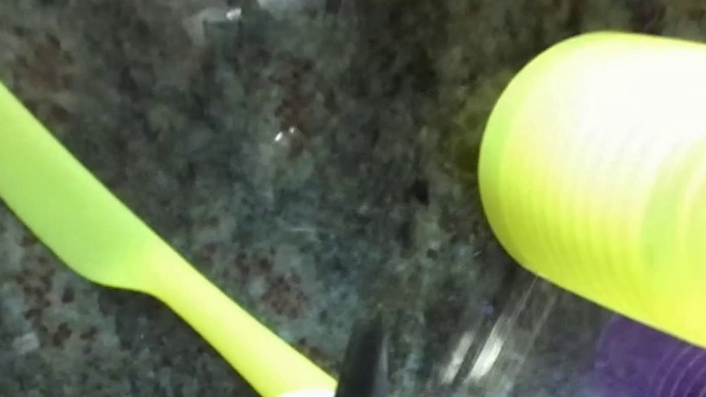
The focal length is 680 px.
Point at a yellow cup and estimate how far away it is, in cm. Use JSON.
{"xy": [689, 191], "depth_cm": 12.3}
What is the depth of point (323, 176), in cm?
19.0
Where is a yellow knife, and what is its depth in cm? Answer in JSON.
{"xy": [120, 248], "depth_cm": 18.2}
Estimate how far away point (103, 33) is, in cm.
16.9
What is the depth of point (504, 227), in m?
0.188
